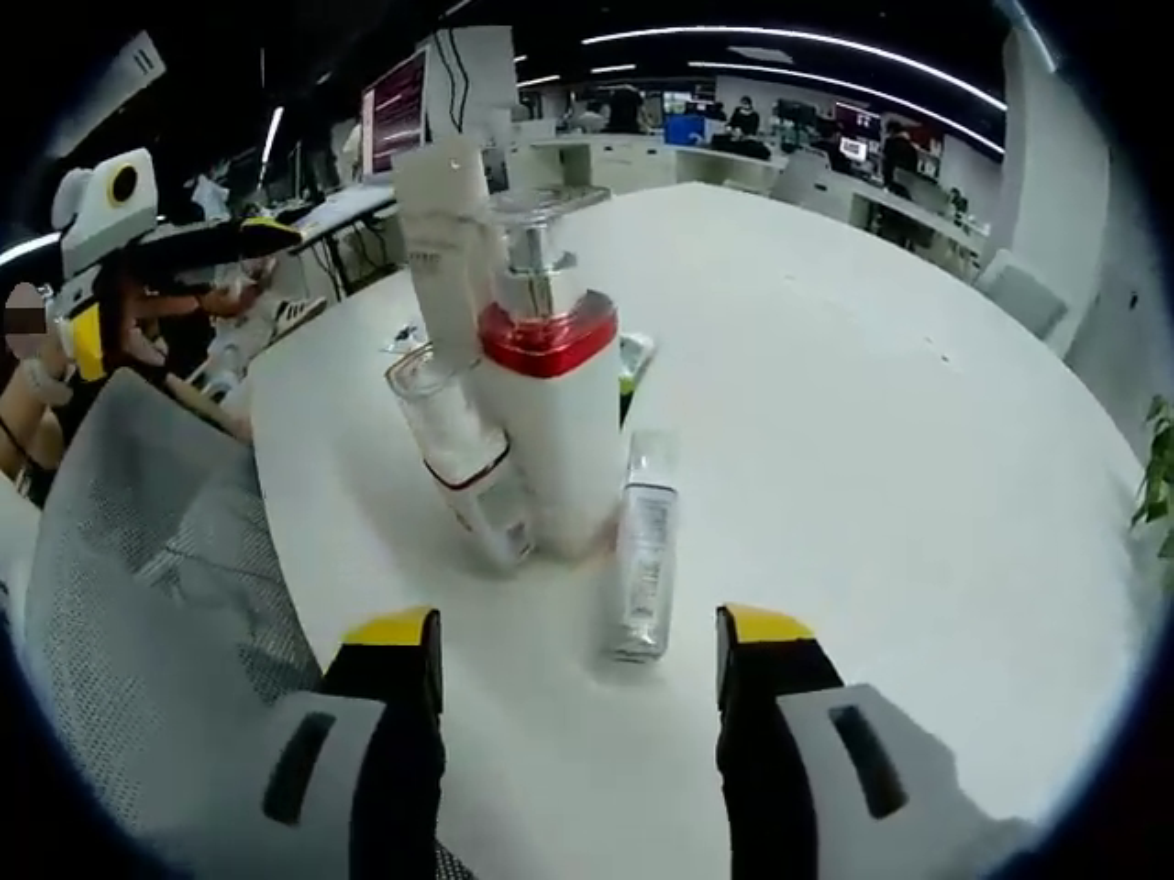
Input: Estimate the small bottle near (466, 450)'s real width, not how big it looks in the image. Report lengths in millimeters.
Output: 30mm.
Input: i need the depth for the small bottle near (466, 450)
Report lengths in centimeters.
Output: 12.3cm.
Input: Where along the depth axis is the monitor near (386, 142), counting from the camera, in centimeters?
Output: 48.9cm.
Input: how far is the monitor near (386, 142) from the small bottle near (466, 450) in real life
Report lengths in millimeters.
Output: 741mm.
